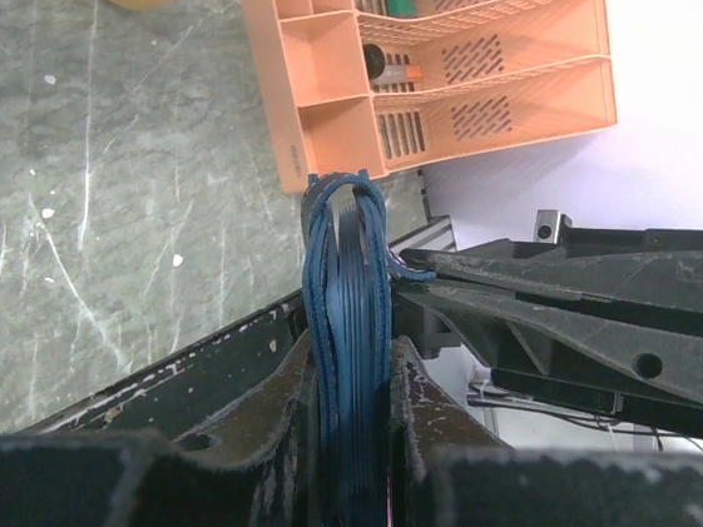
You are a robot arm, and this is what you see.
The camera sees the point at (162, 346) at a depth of 0.46 m.
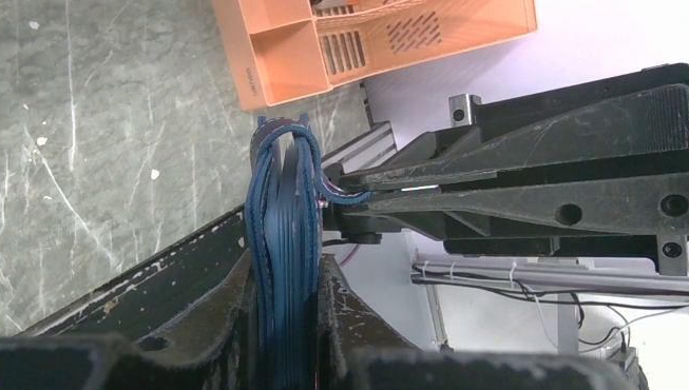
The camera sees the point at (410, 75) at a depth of 0.79 m.
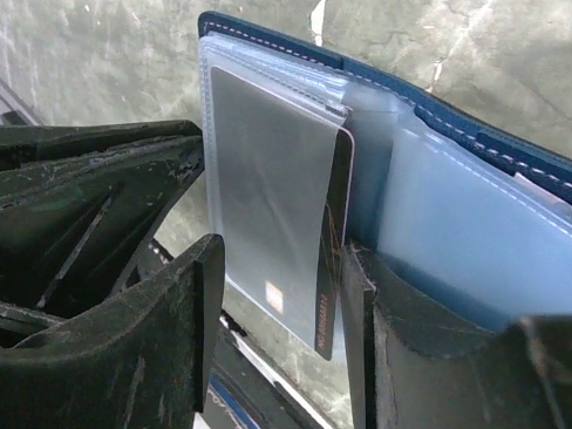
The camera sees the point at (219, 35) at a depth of 0.15 m.
